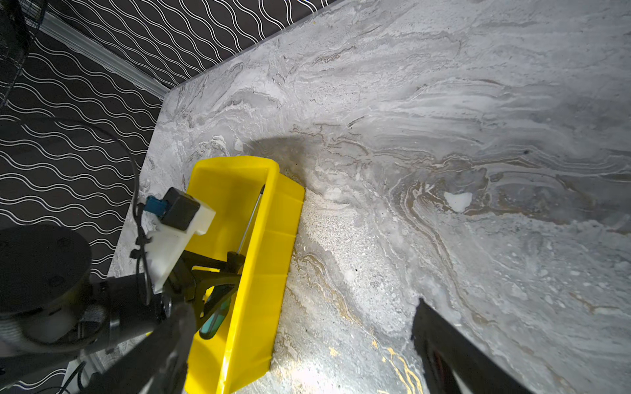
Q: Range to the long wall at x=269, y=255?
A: around 9.8 inches
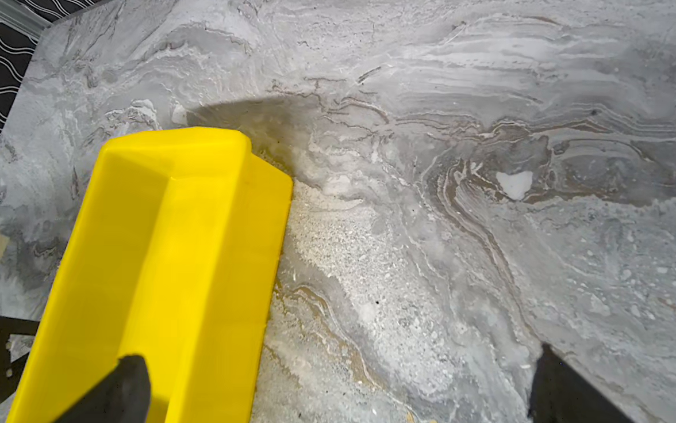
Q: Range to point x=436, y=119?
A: around 11.0 inches
